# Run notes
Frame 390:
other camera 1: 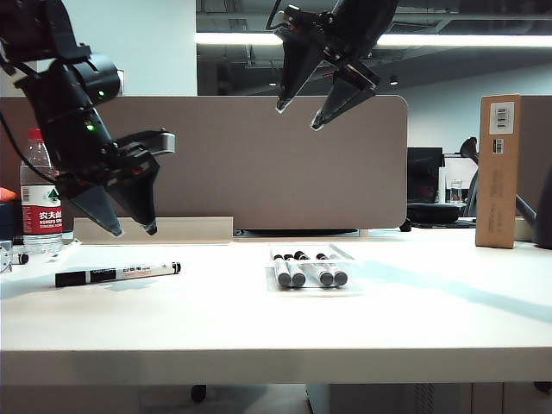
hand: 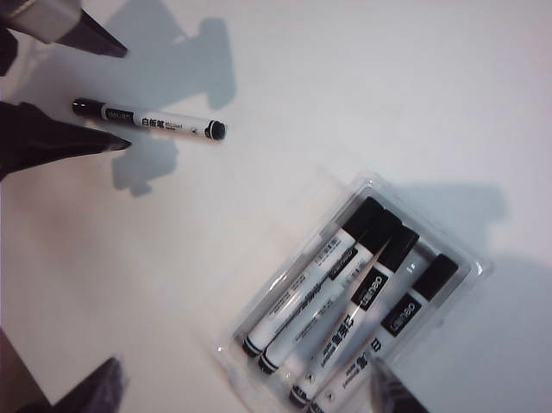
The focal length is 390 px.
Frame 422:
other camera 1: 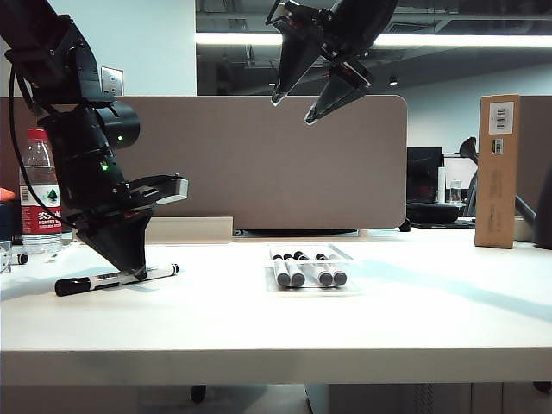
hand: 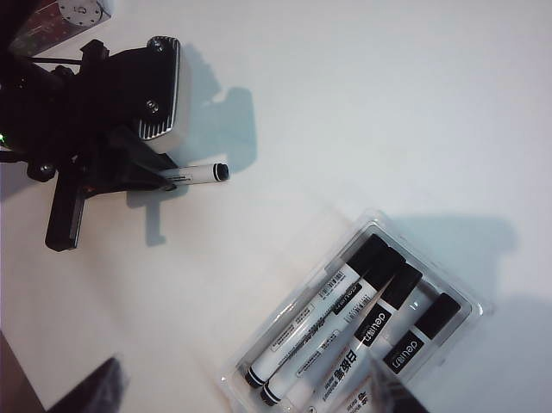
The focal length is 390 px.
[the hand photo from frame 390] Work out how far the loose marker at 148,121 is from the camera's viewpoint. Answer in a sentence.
I'd say 13.2 inches.
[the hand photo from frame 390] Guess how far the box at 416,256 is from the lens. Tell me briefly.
10.8 inches from the camera.
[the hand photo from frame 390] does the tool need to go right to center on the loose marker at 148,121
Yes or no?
No.
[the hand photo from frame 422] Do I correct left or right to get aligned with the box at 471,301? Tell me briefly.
Should be right.
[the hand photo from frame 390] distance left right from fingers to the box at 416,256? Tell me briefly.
Probably 4.0 inches to the right.
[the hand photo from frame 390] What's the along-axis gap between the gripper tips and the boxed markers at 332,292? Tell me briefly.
The boxed markers at 332,292: 5.6 inches.
